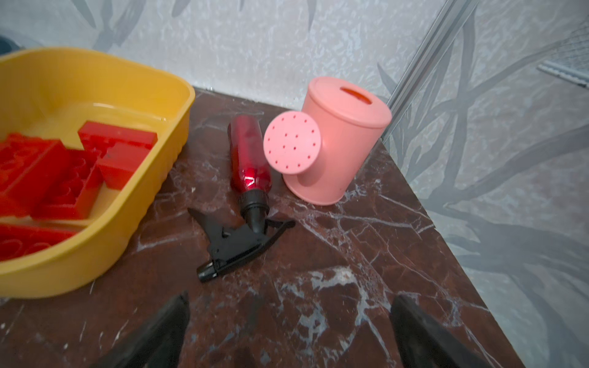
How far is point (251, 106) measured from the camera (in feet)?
1.30

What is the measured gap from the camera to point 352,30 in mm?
395

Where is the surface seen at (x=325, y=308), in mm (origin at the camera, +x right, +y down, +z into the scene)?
(35, 105, 190)

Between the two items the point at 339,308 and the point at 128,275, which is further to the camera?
the point at 339,308

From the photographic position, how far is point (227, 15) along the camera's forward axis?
1.189ft

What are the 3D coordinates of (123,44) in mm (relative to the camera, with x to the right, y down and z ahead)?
(-296, -238, 375)

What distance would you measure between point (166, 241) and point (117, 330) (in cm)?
6.6

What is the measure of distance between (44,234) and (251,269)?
153 mm

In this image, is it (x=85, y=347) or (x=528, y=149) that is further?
(x=528, y=149)

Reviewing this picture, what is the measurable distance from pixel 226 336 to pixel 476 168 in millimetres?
406

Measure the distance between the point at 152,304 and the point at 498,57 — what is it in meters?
0.52

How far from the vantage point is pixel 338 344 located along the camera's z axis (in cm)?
17.4

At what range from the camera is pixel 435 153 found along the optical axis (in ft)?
1.30

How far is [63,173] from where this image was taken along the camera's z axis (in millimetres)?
181

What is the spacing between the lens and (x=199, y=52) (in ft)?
1.29

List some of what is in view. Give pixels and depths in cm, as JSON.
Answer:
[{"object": "red spray bottle", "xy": [250, 159], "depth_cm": 23.3}, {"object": "upright pink watering can", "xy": [344, 140], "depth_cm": 20.5}]

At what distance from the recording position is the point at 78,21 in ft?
1.15

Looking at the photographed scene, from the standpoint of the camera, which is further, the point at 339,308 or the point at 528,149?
the point at 528,149
